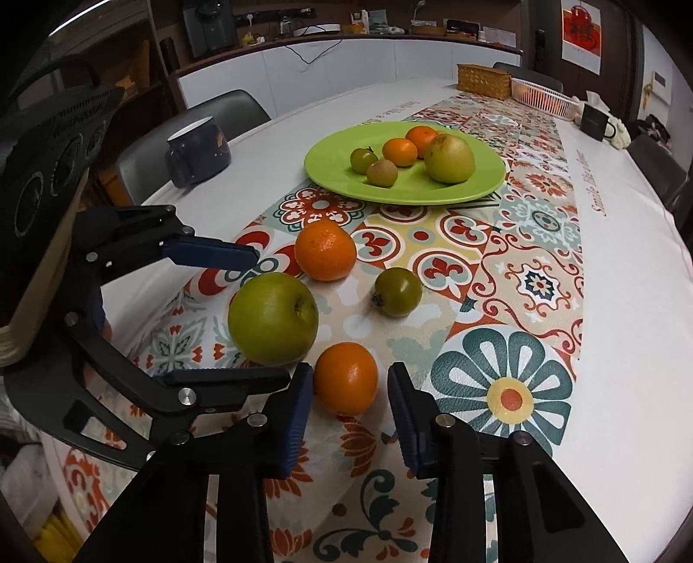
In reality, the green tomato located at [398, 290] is 1.1 inches wide.
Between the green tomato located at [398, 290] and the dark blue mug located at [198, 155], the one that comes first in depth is the green tomato.
